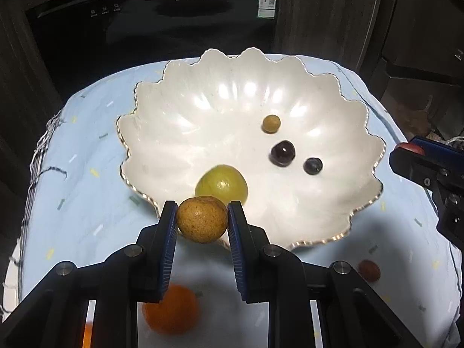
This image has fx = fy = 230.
Can you estimate how wide the dark cherry at (283, 153) actually is? Answer in a sentence. To grasp the dark cherry at (283, 153), the gripper must open about 0.029 m.
Which is the closer of the two, the orange fruit at (174, 315) or the dark cherry at (283, 153)? Answer in a sentence. In the depth comparison of the orange fruit at (174, 315) and the dark cherry at (283, 153), the closer one is the orange fruit.
